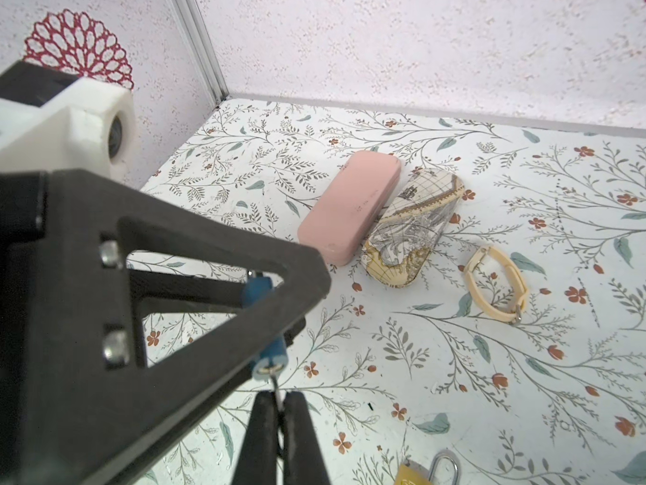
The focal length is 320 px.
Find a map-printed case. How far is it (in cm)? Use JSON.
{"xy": [409, 228], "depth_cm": 33.6}
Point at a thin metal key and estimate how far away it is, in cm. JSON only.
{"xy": [280, 404], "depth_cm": 8.9}
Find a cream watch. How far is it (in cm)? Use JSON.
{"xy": [495, 285], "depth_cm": 31.5}
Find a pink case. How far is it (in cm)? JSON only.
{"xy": [350, 207], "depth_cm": 38.1}
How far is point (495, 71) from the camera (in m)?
0.45
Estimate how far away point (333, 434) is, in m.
0.28
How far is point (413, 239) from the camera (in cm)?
33.0
